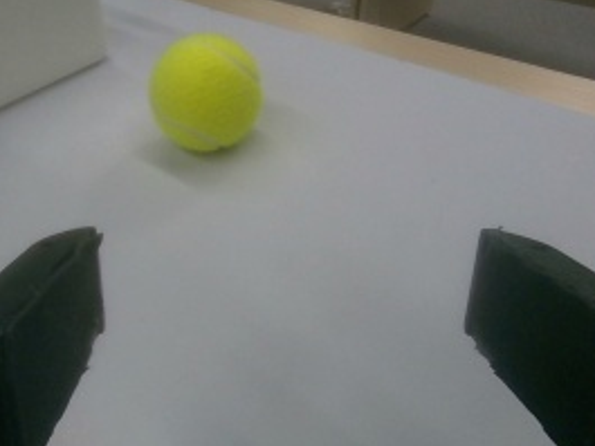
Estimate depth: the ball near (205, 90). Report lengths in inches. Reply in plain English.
From where the picture was taken, the ball near (205, 90) is about 10.3 inches away.
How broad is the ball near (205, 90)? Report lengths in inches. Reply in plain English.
Width-wise, the ball near (205, 90) comes in at 2.5 inches.
